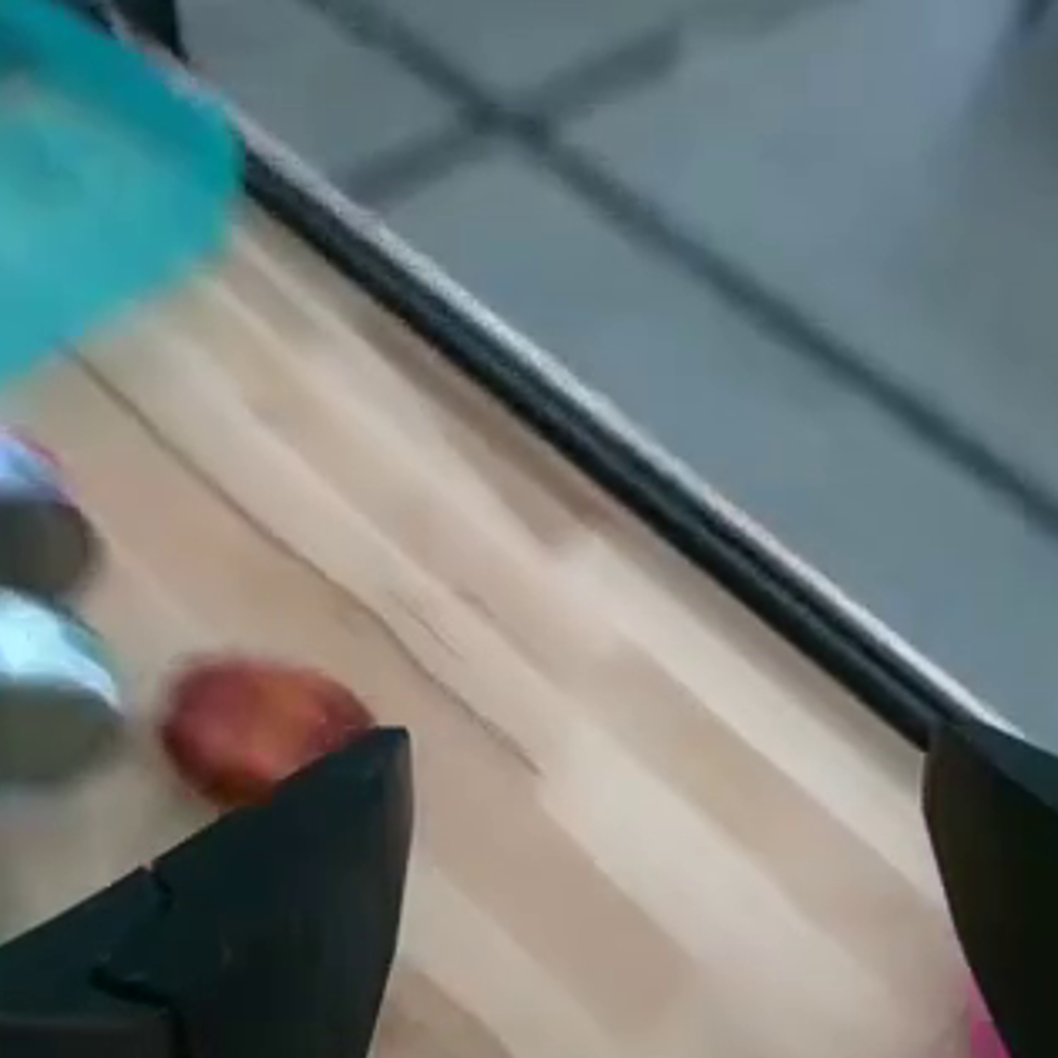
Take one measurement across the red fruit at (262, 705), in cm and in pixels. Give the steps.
Physical size ~ 5.8 cm
Opposite edges: (175, 763), (318, 669)
Size in the image = sqrt((318 - 175)**2 + (763 - 669)**2) = 171 px
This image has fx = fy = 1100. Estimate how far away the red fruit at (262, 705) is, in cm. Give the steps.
Depth = focal length * physical size / size in the image = 1100 * 5.8 / 171 = 37.3 cm
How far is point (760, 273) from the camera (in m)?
1.980
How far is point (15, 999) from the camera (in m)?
0.058
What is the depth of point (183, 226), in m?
0.542
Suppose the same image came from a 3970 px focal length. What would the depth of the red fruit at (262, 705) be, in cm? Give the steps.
Depth = focal length * physical size / size in the image = 3970 * 5.8 / 171 = 134.7 cm
